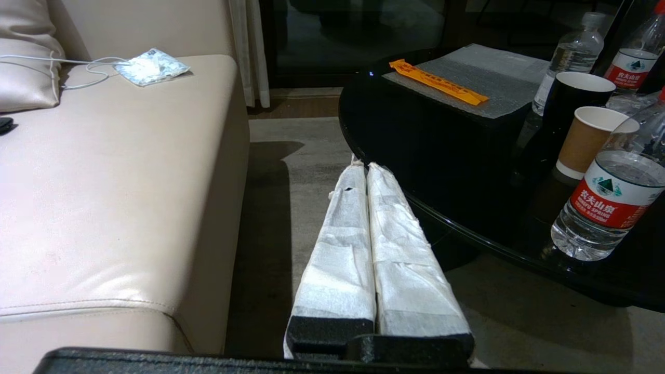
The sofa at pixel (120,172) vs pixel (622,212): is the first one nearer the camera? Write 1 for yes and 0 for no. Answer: 0
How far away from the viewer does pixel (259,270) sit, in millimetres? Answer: 912 millimetres
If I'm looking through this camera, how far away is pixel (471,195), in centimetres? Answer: 50.1 centimetres
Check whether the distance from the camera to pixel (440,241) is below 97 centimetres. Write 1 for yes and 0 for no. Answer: 1
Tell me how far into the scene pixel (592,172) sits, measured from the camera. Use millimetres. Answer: 360 millimetres
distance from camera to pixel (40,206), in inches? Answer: 18.4 inches
